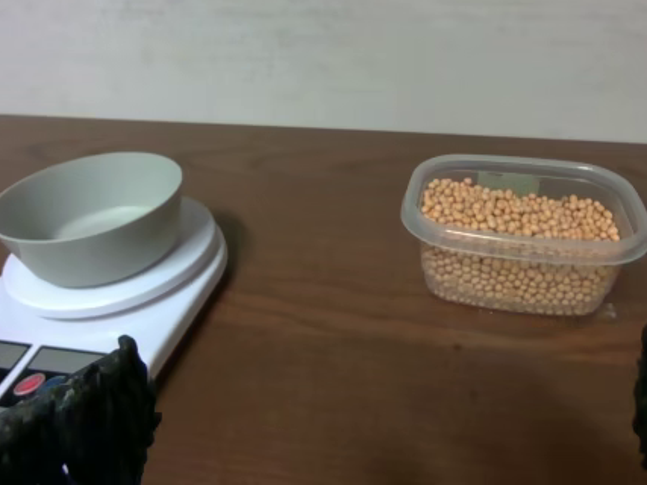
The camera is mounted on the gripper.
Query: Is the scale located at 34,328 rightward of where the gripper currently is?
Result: No
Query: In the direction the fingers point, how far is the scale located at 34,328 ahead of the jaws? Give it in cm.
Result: 17.4
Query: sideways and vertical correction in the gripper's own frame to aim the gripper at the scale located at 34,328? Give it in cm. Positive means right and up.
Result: (-22.0, -12.4)
